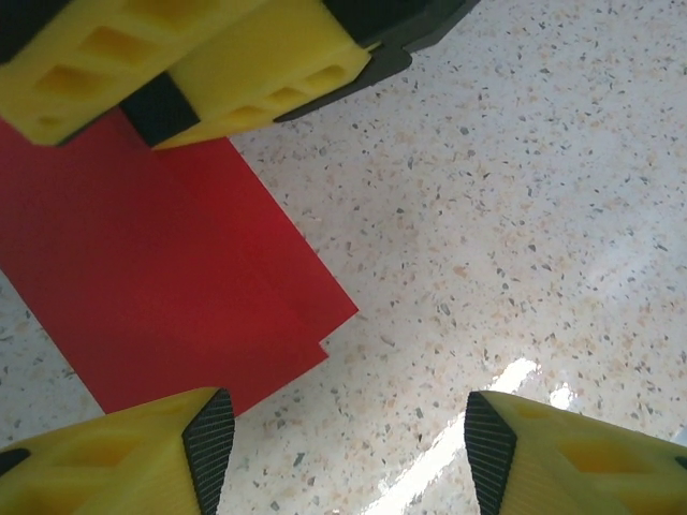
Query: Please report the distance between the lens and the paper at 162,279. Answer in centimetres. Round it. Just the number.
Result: 16
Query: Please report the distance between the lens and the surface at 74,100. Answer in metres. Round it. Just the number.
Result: 0.07
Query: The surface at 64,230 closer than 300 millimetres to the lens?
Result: Yep.
